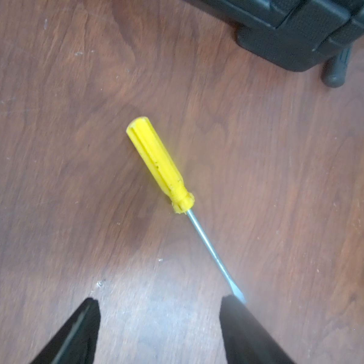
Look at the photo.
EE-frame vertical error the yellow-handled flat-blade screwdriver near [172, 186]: Up by 2.3 cm
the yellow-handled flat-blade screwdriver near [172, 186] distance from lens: 14.4 cm
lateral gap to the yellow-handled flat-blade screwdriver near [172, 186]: Right by 0.7 cm
